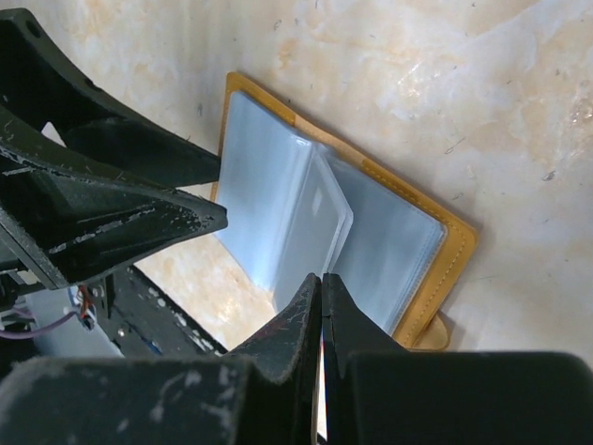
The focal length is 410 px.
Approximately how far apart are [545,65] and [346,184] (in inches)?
3.55

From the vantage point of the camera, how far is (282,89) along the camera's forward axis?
206mm

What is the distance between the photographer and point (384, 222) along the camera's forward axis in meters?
0.171

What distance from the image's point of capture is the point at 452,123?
0.478 ft

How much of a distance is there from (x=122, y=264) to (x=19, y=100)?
9.0 centimetres

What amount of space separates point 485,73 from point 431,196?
4.9cm

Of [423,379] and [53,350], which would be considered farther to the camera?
[53,350]

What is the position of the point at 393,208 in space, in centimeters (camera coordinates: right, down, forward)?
(4.1, -0.6, 16.6)

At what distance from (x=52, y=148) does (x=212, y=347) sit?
0.644ft

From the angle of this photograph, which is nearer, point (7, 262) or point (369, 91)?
point (369, 91)

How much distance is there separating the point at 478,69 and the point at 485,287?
80 mm

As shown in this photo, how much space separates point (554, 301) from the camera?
132mm

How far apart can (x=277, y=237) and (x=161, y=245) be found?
57 mm

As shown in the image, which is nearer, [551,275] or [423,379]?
[423,379]

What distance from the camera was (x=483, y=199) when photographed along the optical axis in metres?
0.143

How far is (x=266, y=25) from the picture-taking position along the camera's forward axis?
0.674 feet

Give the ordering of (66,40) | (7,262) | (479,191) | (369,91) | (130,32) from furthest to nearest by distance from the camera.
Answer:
(66,40)
(130,32)
(7,262)
(369,91)
(479,191)

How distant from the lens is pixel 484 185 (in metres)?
0.141

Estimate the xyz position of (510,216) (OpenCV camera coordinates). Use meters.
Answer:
(0.076, -0.002, 0.137)

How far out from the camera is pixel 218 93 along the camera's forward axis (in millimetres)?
245

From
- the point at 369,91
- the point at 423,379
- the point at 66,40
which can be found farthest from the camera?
the point at 66,40

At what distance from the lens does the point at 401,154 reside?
16.4 centimetres

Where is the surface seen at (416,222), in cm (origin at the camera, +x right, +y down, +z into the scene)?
(4.8, 0.0, 15.9)
